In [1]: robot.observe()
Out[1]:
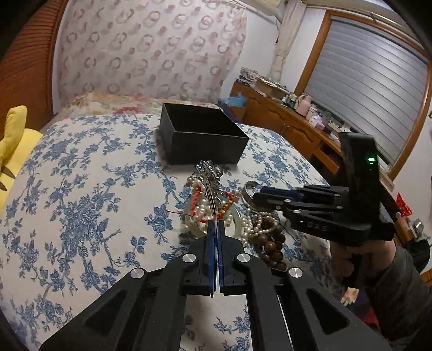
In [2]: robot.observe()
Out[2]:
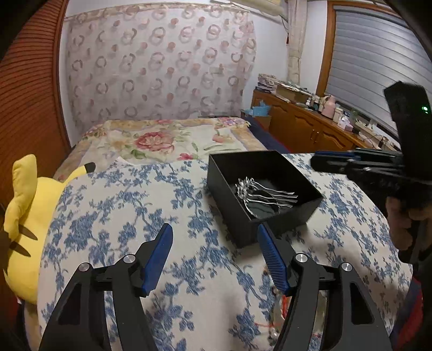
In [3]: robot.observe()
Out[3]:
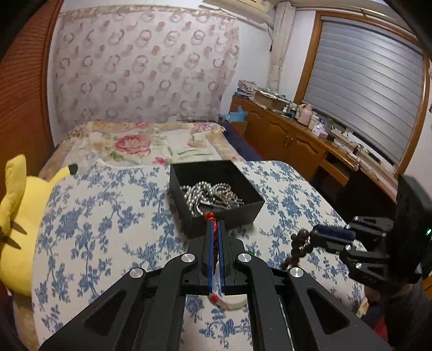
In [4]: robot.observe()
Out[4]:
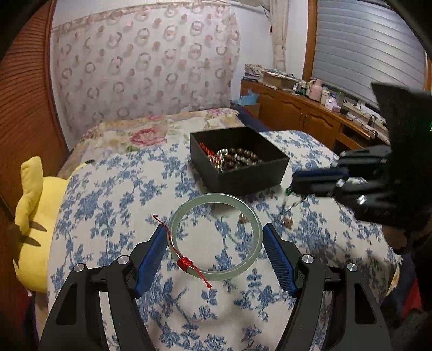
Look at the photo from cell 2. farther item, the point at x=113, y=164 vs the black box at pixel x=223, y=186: the point at x=113, y=164
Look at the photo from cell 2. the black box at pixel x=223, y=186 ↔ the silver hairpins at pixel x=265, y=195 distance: 8.5 centimetres
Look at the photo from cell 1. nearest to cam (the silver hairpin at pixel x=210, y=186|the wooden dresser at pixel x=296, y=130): the silver hairpin
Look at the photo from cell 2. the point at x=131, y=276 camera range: 6.3 centimetres
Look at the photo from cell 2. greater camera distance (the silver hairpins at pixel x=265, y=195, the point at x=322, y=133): the point at x=322, y=133
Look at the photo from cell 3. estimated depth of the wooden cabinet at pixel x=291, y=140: 144.1 centimetres
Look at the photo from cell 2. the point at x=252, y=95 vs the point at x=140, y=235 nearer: the point at x=140, y=235
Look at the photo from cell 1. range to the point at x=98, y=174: 18.7 centimetres
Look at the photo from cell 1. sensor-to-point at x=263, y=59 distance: 187.7 centimetres
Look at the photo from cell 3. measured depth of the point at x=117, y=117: 163.1 centimetres
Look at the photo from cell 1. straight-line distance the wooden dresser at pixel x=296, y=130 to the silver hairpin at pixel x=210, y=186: 152.2 centimetres
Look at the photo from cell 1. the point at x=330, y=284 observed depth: 16.5 centimetres
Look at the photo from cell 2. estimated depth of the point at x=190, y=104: 186.7 centimetres
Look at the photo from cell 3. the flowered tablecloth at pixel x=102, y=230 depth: 21.4 centimetres
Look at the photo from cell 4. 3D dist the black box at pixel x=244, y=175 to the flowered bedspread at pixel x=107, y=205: 21.5 centimetres
